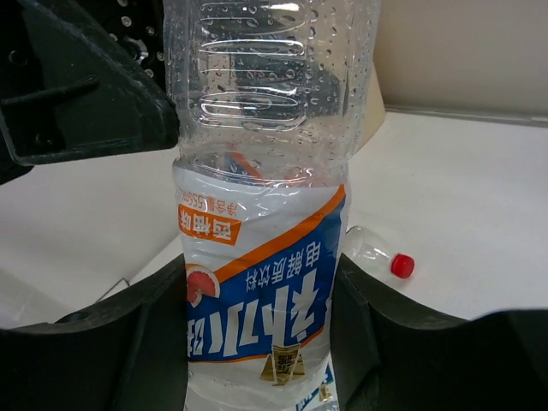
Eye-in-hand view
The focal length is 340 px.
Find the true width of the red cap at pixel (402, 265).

approximately 2.9 cm

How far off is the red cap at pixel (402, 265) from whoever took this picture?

approximately 44.5 cm

